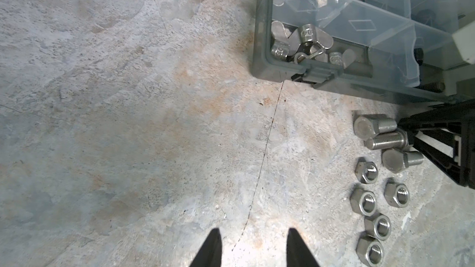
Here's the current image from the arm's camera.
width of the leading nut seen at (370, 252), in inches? About 1.1 in
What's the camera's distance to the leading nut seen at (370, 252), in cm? About 22.2 cm
